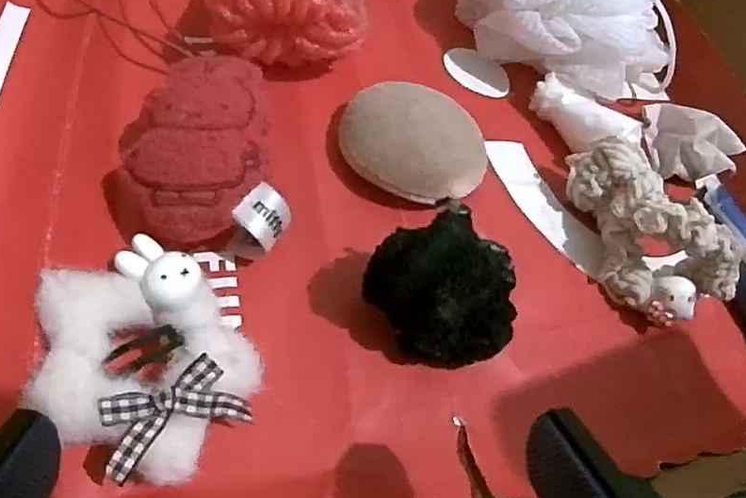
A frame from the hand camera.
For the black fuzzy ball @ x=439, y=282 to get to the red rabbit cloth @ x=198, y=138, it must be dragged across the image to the left.
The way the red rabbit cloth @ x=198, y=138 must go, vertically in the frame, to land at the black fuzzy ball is down.
